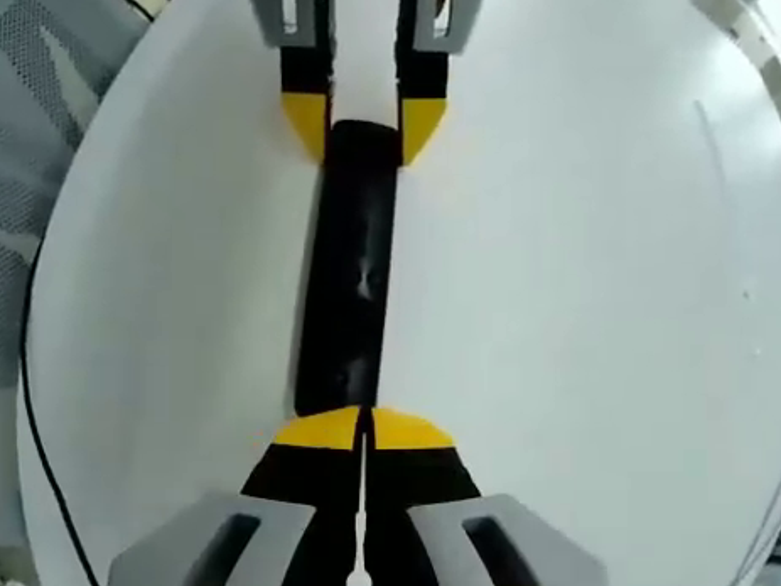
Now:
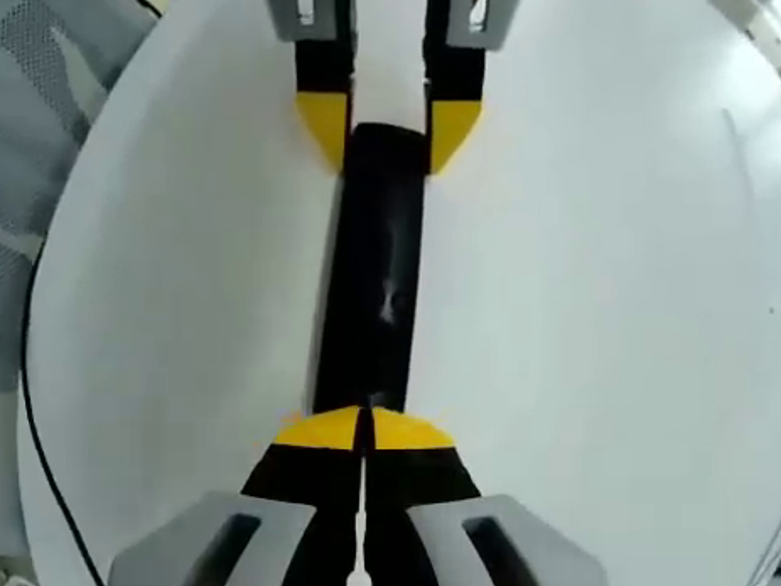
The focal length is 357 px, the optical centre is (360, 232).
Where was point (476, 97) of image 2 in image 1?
[441, 95]
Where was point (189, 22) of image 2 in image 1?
[181, 26]
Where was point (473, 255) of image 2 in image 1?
[444, 242]
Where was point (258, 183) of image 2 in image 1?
[245, 177]
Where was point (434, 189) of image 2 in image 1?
[406, 181]
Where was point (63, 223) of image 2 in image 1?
[61, 218]
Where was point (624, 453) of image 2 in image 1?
[600, 432]
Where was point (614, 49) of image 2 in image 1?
[588, 48]
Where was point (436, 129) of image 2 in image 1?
[406, 124]
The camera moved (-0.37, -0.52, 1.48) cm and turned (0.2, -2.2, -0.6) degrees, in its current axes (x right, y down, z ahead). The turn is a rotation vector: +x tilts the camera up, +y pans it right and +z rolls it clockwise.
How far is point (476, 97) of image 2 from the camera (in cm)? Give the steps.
Match in image 1: (441, 95)
Lens distortion: too large to triangulate
Depth ≈ 12.8 cm
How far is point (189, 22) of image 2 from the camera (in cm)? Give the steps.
Match in image 1: (181, 26)
Lens distortion: too large to triangulate
Depth ≈ 21.1 cm
